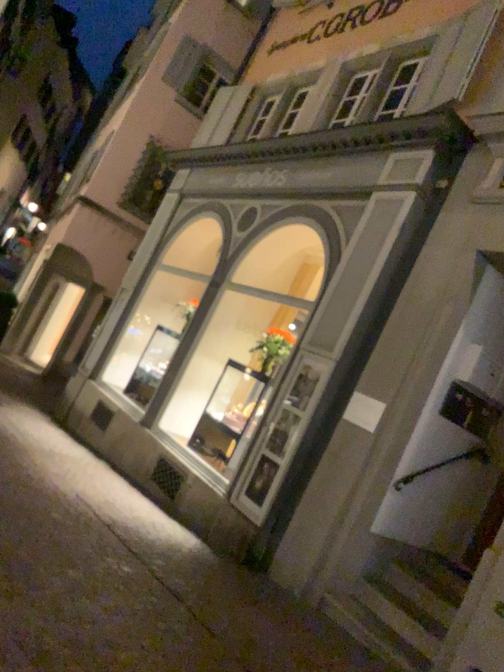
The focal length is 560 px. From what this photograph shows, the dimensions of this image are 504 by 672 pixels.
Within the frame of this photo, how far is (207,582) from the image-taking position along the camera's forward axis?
160 inches

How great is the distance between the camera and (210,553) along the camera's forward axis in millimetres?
4949

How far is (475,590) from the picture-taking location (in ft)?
11.5

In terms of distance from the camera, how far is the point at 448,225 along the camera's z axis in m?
4.81

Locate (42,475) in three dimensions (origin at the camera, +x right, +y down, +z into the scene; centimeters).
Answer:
(-183, 128, 495)

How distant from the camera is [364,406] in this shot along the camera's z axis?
15.5 ft

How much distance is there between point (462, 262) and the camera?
15.0 feet

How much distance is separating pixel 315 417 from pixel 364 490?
2.54ft

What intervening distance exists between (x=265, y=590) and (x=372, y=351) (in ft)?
7.11

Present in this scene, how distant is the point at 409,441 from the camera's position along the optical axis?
463 centimetres

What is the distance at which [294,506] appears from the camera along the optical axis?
194 inches

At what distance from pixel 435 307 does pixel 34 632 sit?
142 inches

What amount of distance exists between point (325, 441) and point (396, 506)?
79 cm

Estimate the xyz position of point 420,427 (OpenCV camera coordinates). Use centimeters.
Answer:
(140, 82, 469)

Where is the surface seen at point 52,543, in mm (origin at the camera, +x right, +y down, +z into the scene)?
(-1254, 1352, 3562)

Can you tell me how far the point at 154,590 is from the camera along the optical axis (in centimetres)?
351
